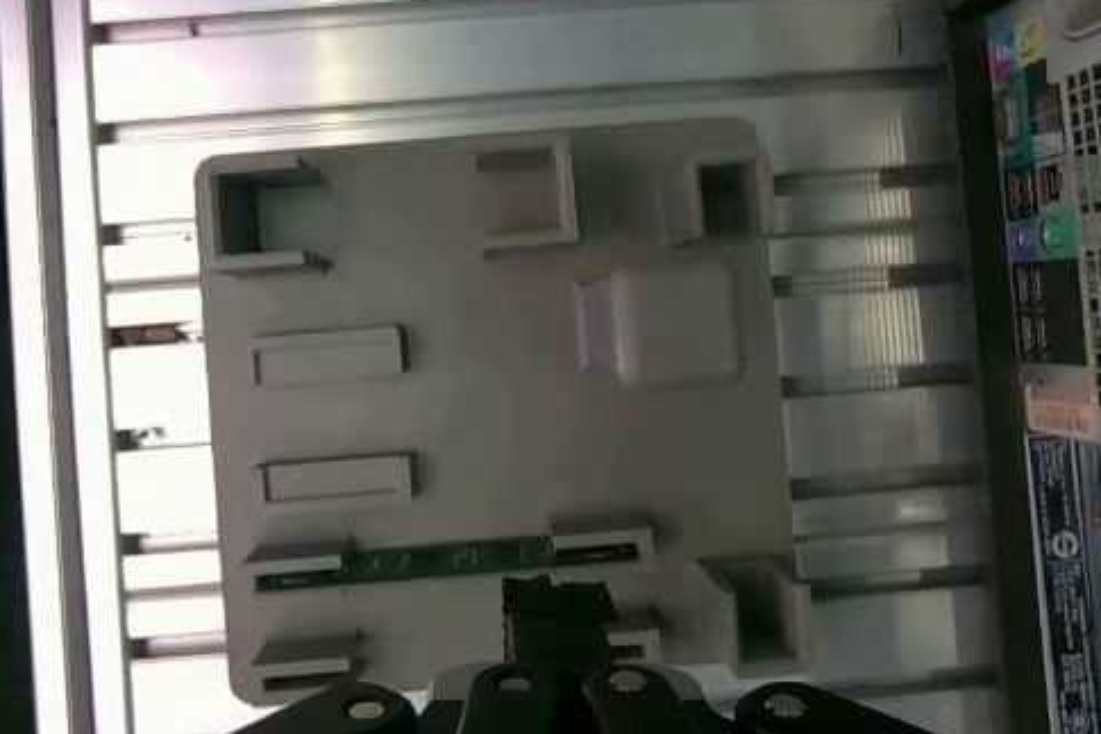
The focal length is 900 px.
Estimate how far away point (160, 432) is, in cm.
35.0
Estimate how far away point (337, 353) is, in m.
0.332
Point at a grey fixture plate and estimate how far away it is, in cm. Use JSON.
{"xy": [502, 401], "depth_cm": 34.2}
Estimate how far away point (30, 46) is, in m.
0.351
